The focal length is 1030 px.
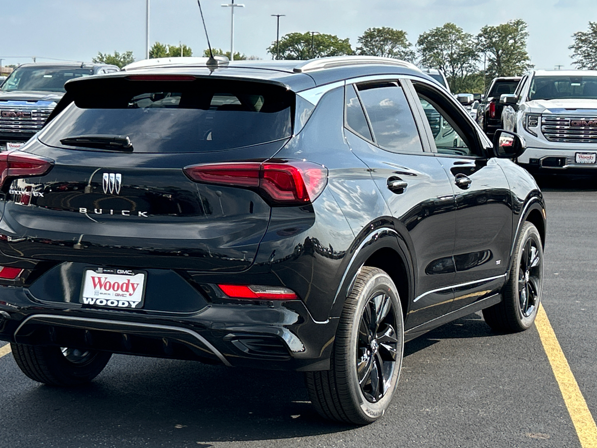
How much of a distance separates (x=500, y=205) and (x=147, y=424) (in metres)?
2.78

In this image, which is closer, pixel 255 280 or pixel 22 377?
pixel 255 280

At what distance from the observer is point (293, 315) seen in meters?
4.45

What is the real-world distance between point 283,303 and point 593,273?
594cm

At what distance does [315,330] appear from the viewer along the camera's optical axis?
4.53 metres

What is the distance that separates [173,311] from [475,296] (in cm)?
247

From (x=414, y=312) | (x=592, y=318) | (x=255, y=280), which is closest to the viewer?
(x=255, y=280)

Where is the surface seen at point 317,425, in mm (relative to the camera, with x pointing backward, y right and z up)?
(-5015, 93, -987)

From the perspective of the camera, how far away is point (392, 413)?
524cm

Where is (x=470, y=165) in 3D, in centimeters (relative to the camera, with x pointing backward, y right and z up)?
(-615, 102, 35)

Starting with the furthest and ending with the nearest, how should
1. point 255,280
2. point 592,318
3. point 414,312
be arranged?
point 592,318, point 414,312, point 255,280

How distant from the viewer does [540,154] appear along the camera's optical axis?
1830cm

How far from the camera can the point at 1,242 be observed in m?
4.82

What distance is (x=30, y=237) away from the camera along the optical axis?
470 cm

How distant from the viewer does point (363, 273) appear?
4.90 m

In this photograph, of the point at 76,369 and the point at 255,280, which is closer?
the point at 255,280

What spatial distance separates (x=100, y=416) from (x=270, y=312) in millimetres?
1240

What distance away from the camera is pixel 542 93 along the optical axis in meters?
19.7

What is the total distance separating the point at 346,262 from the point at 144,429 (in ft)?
4.18

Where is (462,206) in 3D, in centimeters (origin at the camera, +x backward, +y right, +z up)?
(-594, 95, 10)

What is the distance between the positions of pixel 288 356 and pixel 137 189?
988 mm

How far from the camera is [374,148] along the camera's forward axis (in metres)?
5.15

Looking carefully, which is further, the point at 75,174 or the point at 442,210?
the point at 442,210
